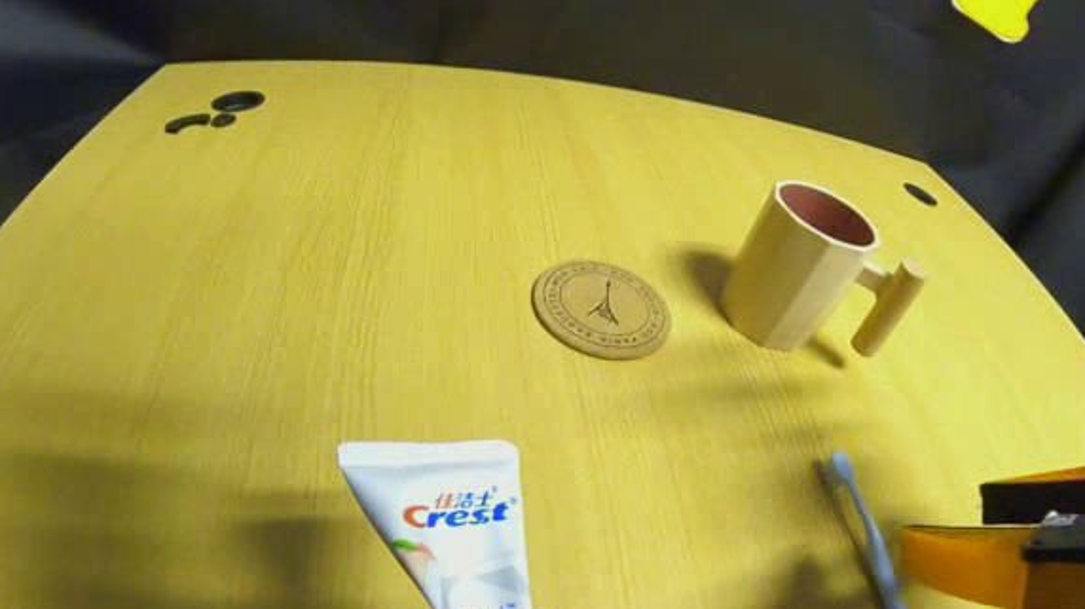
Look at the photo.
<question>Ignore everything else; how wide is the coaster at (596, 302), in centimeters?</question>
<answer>9.3cm.</answer>
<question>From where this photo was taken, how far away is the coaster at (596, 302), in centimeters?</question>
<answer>39.2cm.</answer>
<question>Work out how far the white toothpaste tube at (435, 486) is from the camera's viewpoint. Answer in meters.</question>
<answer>0.129m.</answer>
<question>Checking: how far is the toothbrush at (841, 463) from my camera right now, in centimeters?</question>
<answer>31.9cm.</answer>
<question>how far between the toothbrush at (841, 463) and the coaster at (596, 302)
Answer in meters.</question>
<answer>0.195m.</answer>
